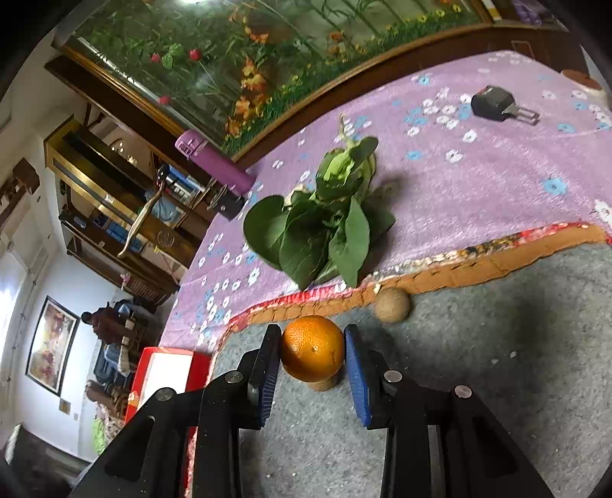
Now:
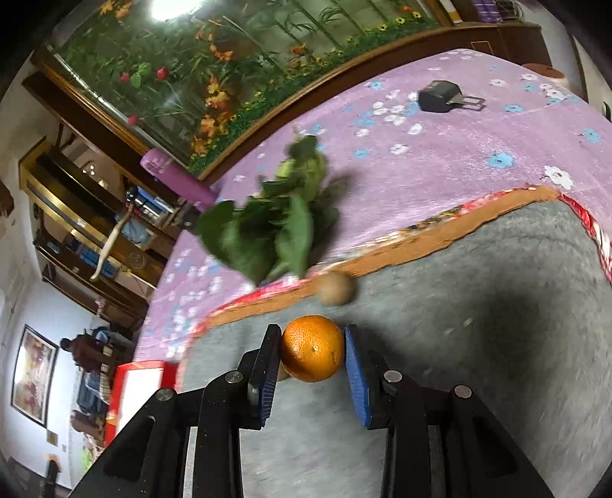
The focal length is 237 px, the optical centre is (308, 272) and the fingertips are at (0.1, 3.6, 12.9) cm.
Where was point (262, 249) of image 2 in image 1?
[312, 251]
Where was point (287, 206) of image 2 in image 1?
[343, 209]
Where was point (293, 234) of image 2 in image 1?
[347, 239]
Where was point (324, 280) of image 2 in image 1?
[381, 294]
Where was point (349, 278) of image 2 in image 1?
[406, 295]
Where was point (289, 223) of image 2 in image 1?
[344, 227]
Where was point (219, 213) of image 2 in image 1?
[267, 208]
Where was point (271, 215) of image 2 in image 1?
[323, 214]
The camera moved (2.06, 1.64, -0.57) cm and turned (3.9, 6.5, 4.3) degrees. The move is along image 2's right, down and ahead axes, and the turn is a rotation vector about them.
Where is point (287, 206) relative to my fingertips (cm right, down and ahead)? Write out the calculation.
Same point in image 1: (343, 209)
Lens distortion: too large to triangulate
Depth: about 18.3 cm
Right of the camera: about -1.7 cm
Down from the camera: about -5.3 cm
From the fingertips = (right, down, depth) - fingertips = (-1.7, -5.3, 18.3) - (0.1, 3.6, 12.9) = (-1.8, -8.9, 5.4) cm
Between the fingers? no
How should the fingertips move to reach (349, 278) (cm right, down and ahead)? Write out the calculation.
Same point in image 1: (406, 295)
Lens distortion: too large to triangulate
Depth: about 14.9 cm
Right of the camera = (x - centre x) * depth / focal length = (349 - 308) * 14.9 / 237 = 2.6 cm
Down from the camera = (y - centre y) * depth / focal length = (278 - 272) * 14.9 / 237 = 0.4 cm
From the fingertips = (right, down, depth) - fingertips = (2.6, 0.4, 14.9) - (0.1, 3.6, 12.9) = (2.5, -3.2, 2.0) cm
Between the fingers? no
